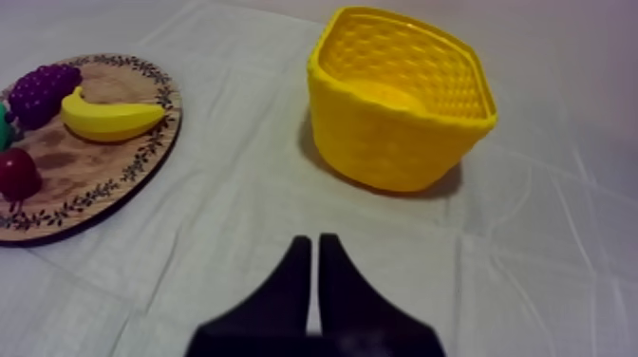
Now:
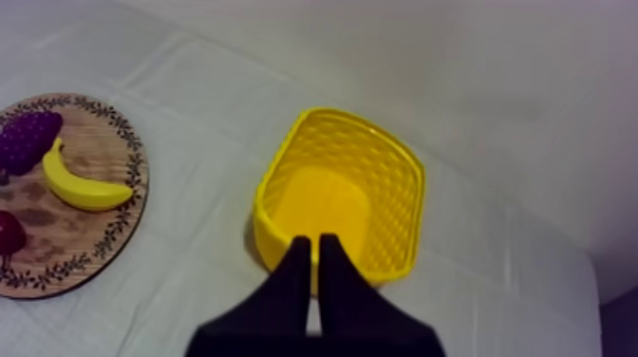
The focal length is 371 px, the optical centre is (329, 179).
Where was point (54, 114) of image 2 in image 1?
[72, 68]
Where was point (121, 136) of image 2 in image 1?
[147, 76]
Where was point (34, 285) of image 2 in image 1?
[49, 222]
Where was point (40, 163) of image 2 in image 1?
[59, 112]
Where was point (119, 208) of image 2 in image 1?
[149, 132]
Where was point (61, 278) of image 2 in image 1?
[81, 209]
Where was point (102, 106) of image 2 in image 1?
[123, 58]
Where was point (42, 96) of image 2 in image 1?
[58, 62]
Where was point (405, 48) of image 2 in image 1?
out of view
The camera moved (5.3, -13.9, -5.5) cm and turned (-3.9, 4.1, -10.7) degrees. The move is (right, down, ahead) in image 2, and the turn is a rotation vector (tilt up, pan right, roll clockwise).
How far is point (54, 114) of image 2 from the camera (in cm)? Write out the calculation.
Match in image 1: (72, 68)
Lens distortion: too large to triangulate
Depth by eye ≈ 39.2 cm
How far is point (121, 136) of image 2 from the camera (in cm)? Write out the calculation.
Match in image 1: (147, 76)
Lens distortion: too large to triangulate
Depth by eye ≈ 43.4 cm
